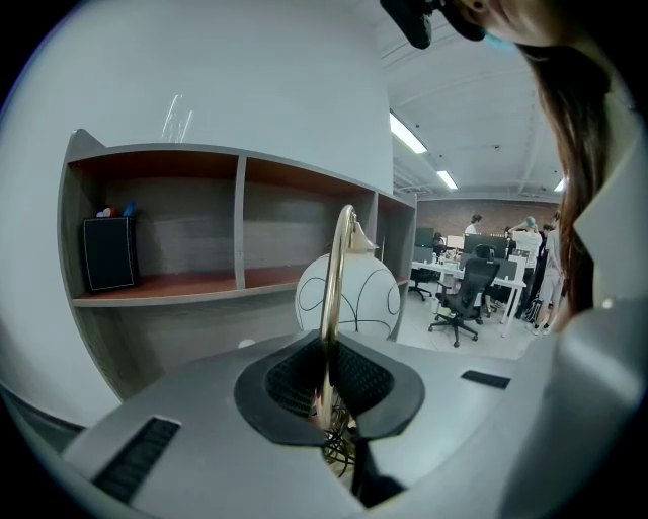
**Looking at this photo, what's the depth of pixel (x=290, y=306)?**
Looks like 39.5 centimeters.

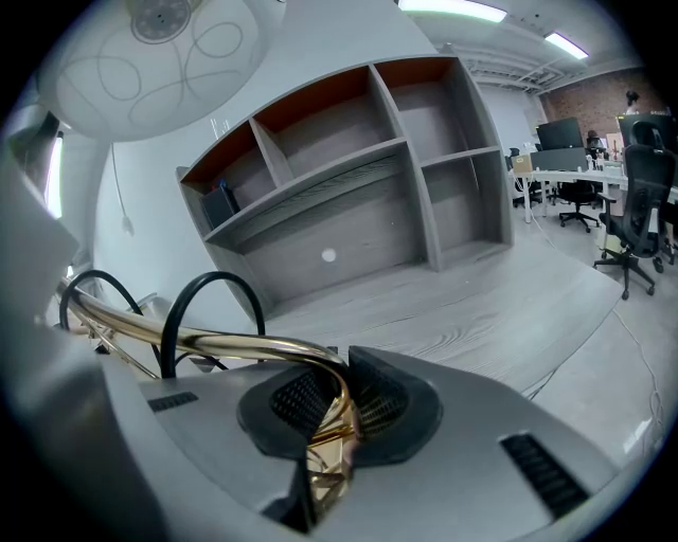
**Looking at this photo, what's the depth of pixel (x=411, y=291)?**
Looks like 33.2 centimeters.

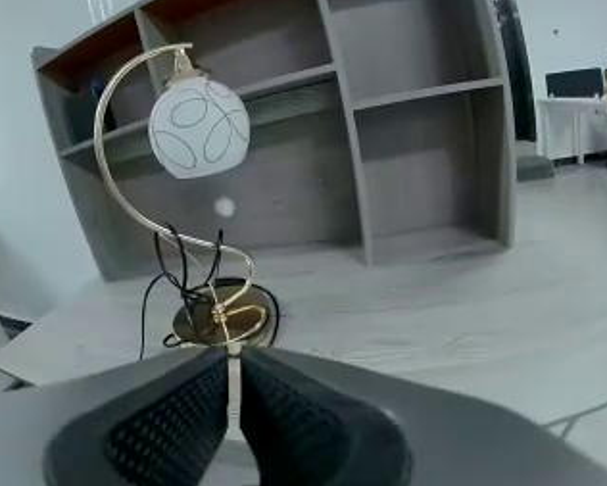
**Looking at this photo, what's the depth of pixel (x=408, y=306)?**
Looks like 36.7 centimeters.

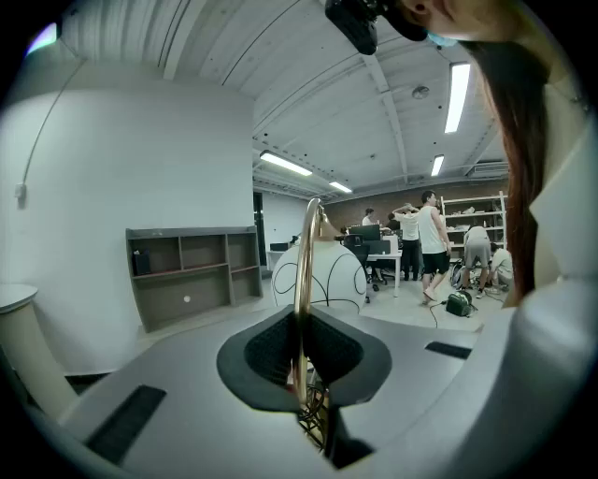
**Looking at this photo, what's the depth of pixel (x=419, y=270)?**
Looks like 241.4 centimeters.

